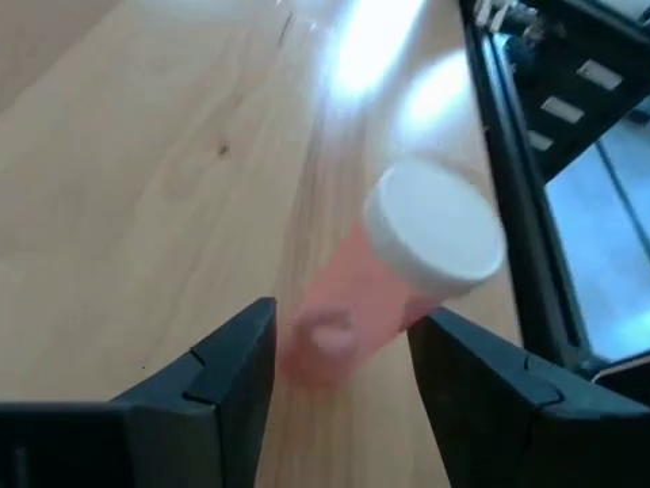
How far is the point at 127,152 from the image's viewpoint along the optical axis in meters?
0.15

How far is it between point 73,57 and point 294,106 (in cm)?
9.3

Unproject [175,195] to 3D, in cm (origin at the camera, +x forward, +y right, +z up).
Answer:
(14.5, -5.0, 1.6)

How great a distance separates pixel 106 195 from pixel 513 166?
0.20 metres

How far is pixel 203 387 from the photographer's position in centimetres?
6.3

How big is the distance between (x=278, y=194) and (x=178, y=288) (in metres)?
0.06

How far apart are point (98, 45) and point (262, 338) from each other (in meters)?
0.16

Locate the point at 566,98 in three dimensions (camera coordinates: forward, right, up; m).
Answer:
(0.497, 0.266, 0.161)

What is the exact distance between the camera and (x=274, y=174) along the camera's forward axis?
6.76 inches

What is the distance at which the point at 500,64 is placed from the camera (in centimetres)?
31.9

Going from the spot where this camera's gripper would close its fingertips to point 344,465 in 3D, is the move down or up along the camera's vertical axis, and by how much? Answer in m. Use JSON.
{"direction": "down", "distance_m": 0.038}

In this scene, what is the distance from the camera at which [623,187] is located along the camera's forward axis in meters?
2.32

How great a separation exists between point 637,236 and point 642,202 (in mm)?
368

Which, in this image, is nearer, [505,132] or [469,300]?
[469,300]

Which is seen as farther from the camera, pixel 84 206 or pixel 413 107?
pixel 413 107

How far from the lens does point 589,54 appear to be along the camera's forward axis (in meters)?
0.46

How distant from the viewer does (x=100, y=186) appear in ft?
0.44

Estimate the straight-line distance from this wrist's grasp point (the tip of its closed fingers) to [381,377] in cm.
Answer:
3.7

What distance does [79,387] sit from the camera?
99 mm

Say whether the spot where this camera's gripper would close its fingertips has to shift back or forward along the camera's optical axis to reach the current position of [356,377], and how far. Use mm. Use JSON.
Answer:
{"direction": "forward", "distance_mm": 23}

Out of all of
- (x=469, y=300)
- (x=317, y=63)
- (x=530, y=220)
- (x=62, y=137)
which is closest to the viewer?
(x=62, y=137)

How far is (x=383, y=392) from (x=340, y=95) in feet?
0.51

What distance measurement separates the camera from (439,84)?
0.28 m

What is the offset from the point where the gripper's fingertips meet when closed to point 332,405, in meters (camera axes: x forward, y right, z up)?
(0.014, -0.002, -0.026)

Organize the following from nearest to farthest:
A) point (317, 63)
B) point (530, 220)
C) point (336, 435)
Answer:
point (336, 435), point (530, 220), point (317, 63)

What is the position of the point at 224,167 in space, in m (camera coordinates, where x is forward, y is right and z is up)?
(0.163, -0.038, 0.029)
